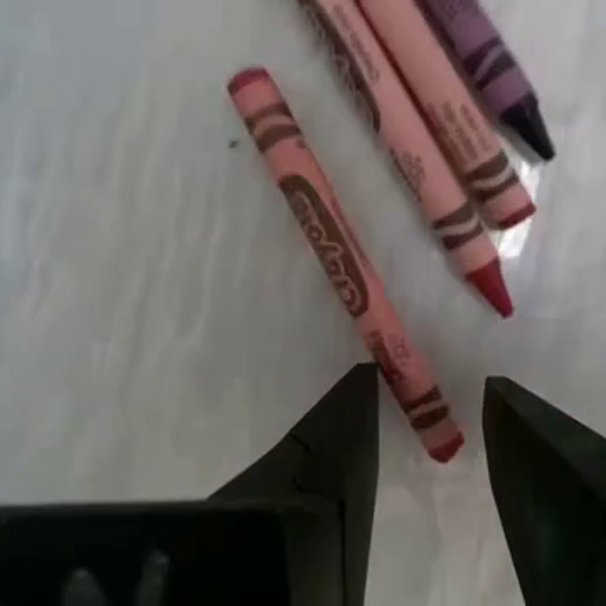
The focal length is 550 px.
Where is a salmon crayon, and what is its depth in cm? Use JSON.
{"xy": [335, 244], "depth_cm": 10.3}
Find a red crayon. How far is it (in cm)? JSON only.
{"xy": [419, 128], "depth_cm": 10.0}
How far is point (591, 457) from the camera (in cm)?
7.1
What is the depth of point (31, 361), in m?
0.109
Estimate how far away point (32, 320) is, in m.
0.107
